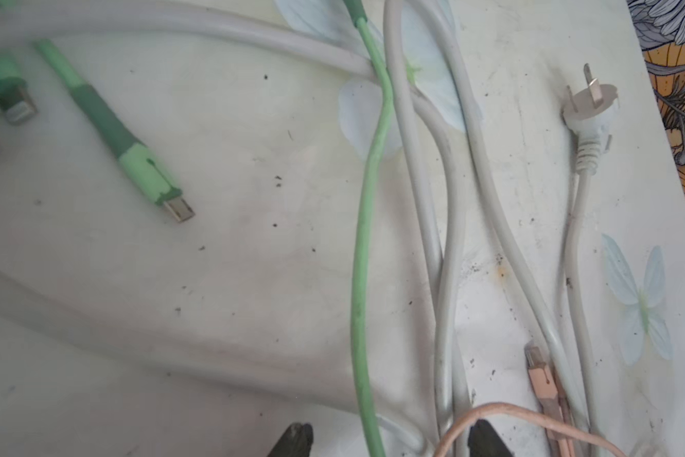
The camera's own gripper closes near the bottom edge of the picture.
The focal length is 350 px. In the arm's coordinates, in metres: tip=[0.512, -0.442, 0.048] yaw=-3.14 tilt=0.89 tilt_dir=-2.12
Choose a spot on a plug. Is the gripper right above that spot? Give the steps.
Plug: at (590, 107)
Going straight down, the gripper lands at: (343, 427)
Error right in the image: about 0.154 m
Error up in the image: about 0.160 m
Image right, in the arm's axes = (cos(yaw), sin(yaw)) = (cos(-3.14), sin(-3.14)) = (-1.000, -0.002)
Image up, in the arm's axes = (-sin(yaw), cos(yaw)) = (0.002, -1.000)
Move = error right * image right + error up * image up = 0.154 * (-1.000, -0.002) + 0.160 * (0.002, -1.000) = (-0.154, -0.160) m
Goal = tip + move = (0.512, -0.442) + (-0.154, -0.160) = (0.358, -0.602) m
Distance to move = sqrt((-0.154)^2 + (-0.160)^2) = 0.222 m
Lined up (within 0.02 m)? 0.222 >= 0.02, so no
